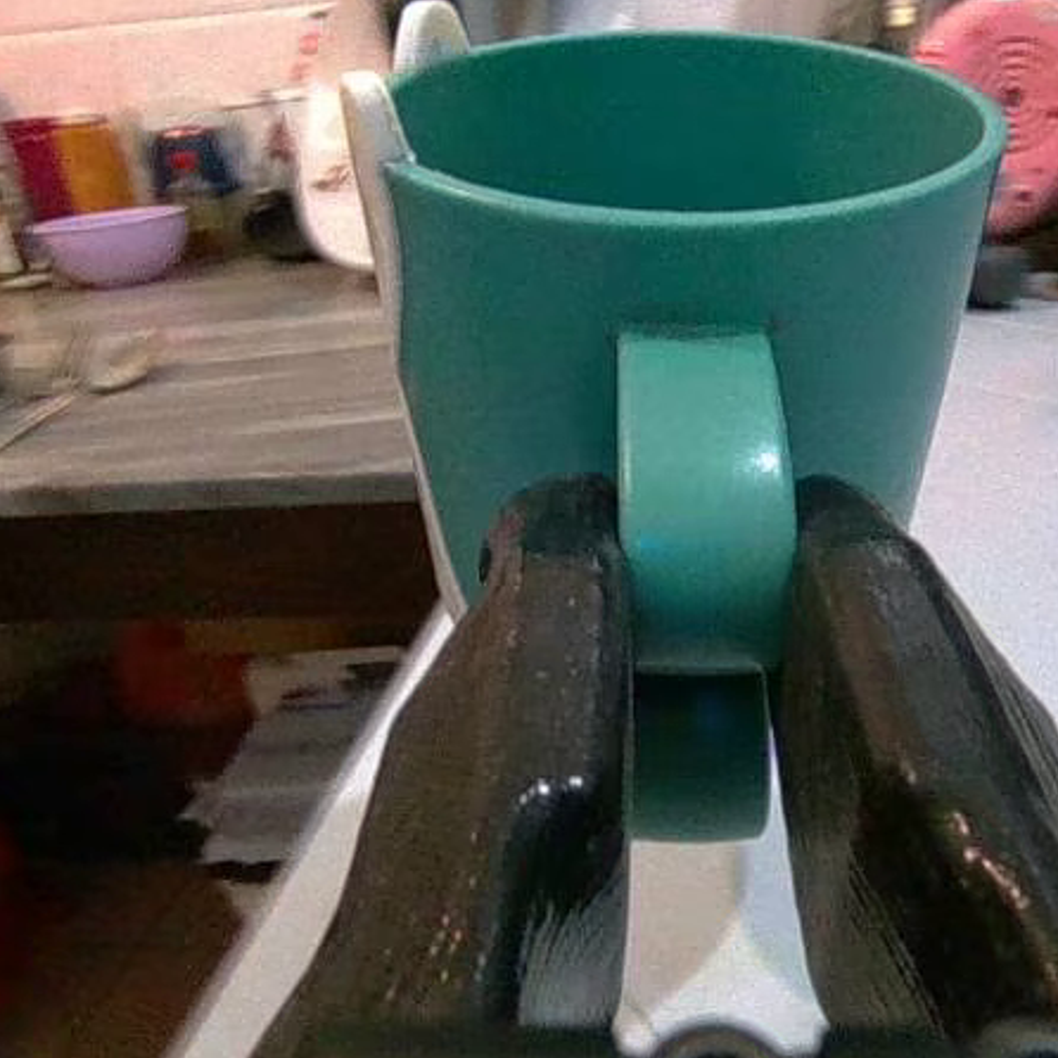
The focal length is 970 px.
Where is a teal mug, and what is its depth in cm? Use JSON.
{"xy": [674, 255], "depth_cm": 8.9}
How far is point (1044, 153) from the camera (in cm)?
63.4
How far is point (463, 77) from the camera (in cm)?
14.1
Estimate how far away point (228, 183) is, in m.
1.066
